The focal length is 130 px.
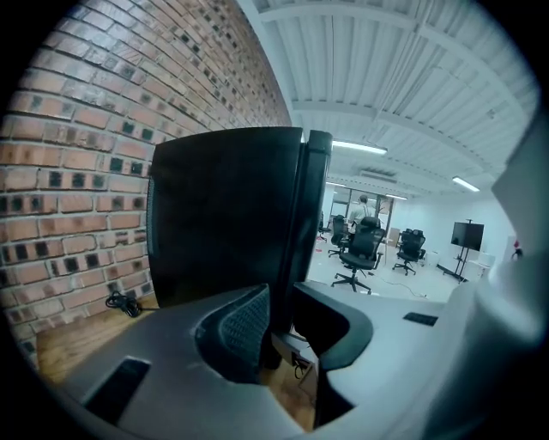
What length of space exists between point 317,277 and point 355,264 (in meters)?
0.748

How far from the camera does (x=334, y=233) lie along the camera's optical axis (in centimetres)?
333.7

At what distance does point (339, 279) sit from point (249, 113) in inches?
104.93

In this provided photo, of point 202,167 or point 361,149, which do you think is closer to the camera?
point 202,167

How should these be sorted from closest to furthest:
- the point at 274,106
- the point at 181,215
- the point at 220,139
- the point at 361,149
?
1. the point at 220,139
2. the point at 181,215
3. the point at 274,106
4. the point at 361,149

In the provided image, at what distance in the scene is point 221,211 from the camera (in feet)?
0.601

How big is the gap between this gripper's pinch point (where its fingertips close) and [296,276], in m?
0.065

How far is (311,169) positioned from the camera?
0.153m

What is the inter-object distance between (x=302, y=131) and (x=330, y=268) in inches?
112.96

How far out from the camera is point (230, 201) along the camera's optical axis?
17.9 cm

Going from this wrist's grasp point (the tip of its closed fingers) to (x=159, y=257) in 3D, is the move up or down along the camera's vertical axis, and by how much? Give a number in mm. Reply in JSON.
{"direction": "down", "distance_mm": 46}

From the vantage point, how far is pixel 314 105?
175.2 cm

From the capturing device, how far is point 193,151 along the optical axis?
193 millimetres

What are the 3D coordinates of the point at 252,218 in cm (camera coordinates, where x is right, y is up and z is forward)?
(-3.4, -0.5, 17.2)

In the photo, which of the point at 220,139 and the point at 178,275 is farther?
the point at 178,275

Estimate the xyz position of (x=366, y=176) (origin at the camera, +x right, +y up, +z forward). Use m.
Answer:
(3.147, 1.366, 4.004)

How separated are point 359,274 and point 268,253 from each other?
317.3cm

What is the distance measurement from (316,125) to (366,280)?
3.431 meters

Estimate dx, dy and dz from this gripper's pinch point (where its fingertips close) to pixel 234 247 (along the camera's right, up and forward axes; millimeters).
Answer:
(-71, 5, 72)

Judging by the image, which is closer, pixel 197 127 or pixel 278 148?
pixel 278 148

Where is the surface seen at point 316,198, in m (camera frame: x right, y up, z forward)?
(0.047, 0.020, 0.155)

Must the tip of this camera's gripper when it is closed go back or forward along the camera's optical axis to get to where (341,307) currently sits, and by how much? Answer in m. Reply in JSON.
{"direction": "back", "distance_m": 0.050}

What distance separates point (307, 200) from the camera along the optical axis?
157 mm

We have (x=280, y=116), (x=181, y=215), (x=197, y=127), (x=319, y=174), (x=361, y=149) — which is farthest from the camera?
(x=361, y=149)

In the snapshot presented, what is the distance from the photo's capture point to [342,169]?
14.136ft

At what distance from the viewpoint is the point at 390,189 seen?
3873 millimetres

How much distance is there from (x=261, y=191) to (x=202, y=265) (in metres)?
0.167
